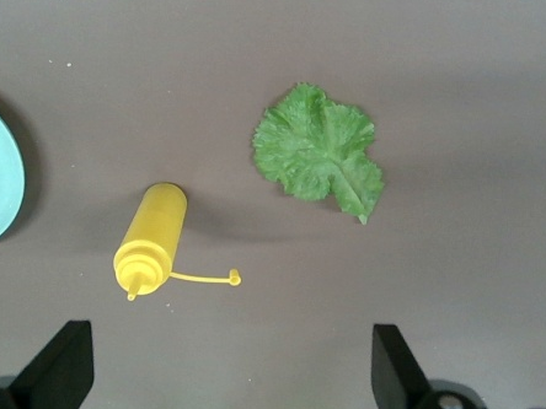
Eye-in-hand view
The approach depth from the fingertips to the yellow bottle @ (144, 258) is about 210 mm.
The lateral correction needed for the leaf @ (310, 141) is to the right.
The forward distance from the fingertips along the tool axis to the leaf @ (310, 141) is 335 mm.
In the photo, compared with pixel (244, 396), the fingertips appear higher.
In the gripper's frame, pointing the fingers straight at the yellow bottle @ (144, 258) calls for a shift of 85 mm to the left and 41 mm down.
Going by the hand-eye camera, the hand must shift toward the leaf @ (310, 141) up.
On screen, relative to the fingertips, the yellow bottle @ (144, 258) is higher.
